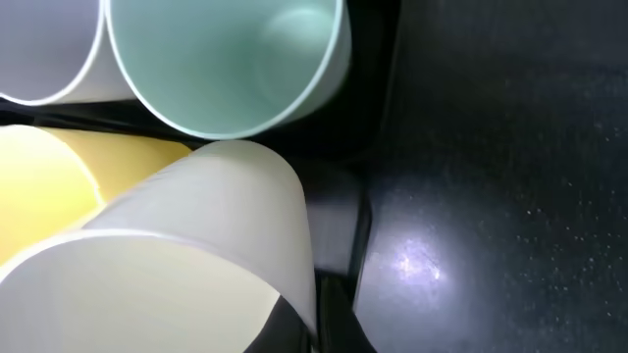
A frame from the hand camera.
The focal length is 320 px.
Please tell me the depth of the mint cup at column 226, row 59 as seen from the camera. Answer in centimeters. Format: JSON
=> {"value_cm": 14.8}
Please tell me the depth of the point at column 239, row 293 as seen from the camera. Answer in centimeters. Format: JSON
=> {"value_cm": 11.3}
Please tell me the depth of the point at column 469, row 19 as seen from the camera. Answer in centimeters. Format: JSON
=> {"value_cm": 14.8}
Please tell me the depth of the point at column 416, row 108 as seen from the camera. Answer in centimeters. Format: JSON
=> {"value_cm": 16.0}
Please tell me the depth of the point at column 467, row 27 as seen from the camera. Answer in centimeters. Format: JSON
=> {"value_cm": 14.9}
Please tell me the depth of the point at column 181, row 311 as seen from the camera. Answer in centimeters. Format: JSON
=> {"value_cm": 10.7}
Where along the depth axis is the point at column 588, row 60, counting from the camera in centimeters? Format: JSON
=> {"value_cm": 14.1}
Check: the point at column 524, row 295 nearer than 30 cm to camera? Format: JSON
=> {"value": true}
